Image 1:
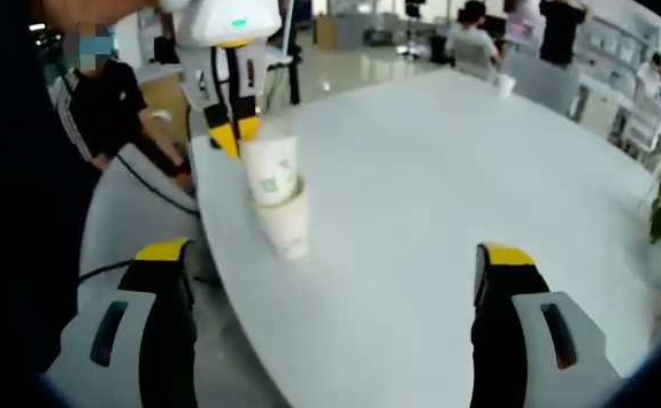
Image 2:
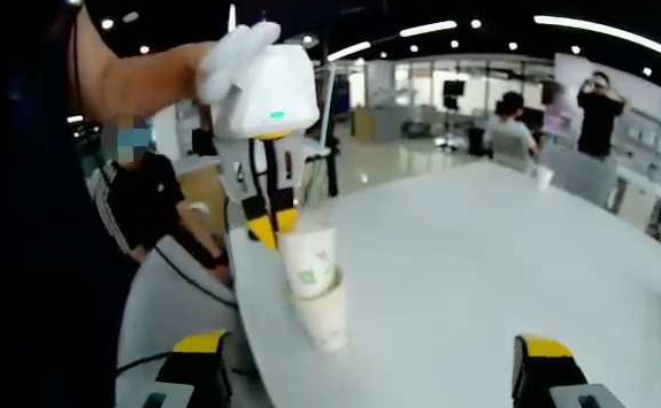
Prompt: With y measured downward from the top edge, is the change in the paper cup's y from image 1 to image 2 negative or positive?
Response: positive

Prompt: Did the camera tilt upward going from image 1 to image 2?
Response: yes

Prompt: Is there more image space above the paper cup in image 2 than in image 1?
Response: yes

